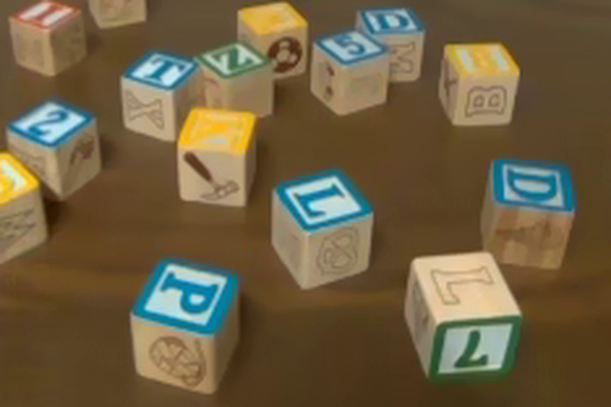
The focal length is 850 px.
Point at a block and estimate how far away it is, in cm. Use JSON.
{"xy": [184, 322], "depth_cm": 28.0}
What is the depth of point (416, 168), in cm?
40.0
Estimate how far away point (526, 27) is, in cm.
52.0
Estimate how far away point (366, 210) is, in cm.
32.6
